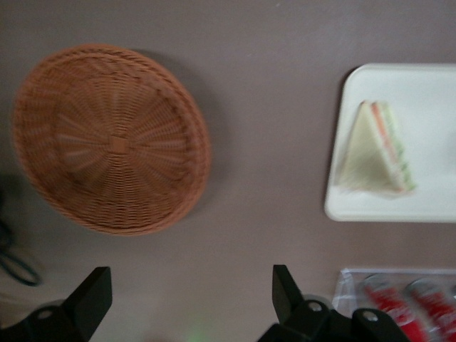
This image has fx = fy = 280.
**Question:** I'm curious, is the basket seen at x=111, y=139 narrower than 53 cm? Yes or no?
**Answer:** Yes

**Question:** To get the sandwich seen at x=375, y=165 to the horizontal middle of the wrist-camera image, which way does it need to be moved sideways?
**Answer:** Left

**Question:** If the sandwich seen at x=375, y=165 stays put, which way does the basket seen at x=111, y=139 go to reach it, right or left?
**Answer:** Right

